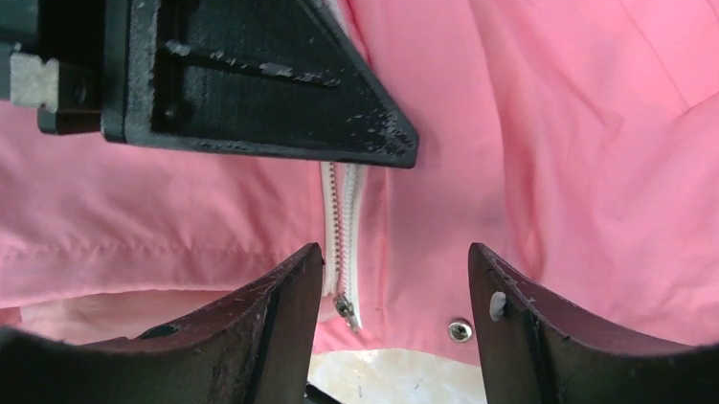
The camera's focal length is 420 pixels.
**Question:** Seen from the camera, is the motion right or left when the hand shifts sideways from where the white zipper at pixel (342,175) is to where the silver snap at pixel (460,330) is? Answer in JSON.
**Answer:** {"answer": "right"}

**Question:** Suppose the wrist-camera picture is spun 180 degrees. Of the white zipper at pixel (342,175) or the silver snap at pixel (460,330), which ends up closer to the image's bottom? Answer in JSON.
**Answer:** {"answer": "the white zipper"}

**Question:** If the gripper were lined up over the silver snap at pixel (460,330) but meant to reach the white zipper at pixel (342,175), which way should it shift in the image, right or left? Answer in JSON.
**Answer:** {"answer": "left"}

